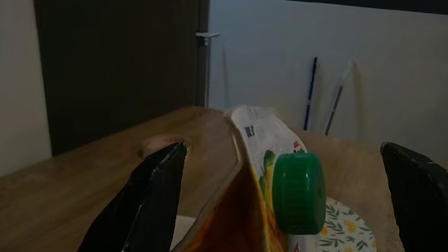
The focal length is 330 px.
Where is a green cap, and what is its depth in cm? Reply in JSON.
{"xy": [298, 181], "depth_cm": 10.5}
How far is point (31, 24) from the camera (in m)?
0.465
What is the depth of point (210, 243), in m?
0.101
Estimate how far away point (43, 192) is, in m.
0.446
